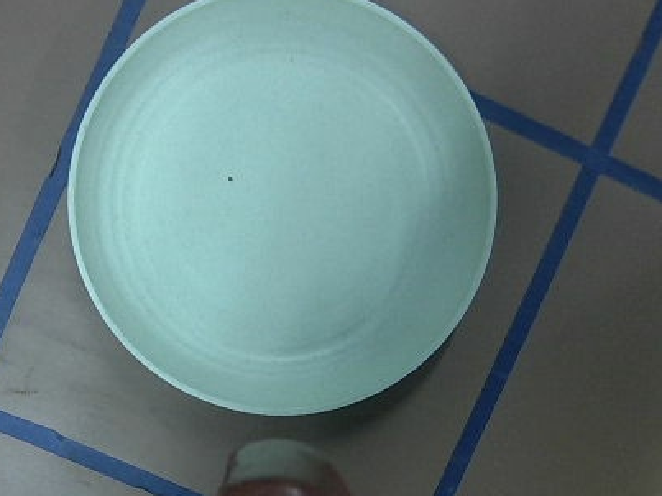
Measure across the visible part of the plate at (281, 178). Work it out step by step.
Physical size ≈ 20.0 cm
Opposite edges: (69, 199), (495, 199)
Size in the image = 495 - 69 = 426 px
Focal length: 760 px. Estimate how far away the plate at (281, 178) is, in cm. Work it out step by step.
Depth = focal length × physical size / size in the image = 760 × 20.0 / 426 = 35.7 cm
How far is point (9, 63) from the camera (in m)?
0.367
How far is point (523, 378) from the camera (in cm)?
38.5
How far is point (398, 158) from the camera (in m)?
0.373
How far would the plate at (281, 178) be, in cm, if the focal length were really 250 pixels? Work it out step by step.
Depth = focal length × physical size / size in the image = 250 × 20.0 / 426 = 11.7 cm
